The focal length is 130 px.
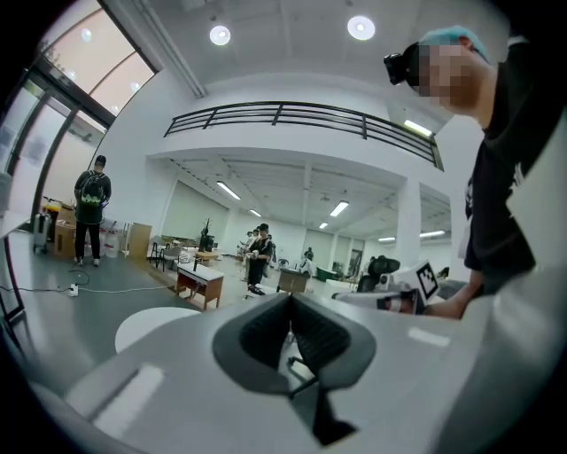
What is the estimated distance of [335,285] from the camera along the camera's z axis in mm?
3504

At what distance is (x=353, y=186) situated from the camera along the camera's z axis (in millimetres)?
2508

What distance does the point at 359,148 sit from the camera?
1537 millimetres

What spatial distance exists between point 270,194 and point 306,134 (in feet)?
8.52

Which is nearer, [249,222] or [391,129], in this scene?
[391,129]

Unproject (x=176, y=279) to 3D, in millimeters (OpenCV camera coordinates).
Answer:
(-2522, 1245, 2454)

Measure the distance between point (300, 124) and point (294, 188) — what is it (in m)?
1.60

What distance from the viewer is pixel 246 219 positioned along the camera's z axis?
20.618 feet

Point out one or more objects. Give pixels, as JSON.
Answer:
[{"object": "worktop", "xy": [148, 324]}]

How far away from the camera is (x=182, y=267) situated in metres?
1.58

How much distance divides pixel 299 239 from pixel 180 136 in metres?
5.78

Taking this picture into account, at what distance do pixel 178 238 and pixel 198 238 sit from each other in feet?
3.26

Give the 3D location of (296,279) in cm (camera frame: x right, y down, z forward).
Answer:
(28.2, 150.2, 356.2)

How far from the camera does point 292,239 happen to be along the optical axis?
6414 mm

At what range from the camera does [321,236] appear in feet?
21.49

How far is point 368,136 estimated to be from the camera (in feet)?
5.70

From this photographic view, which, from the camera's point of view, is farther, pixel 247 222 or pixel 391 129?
pixel 247 222

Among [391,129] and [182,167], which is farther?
[182,167]
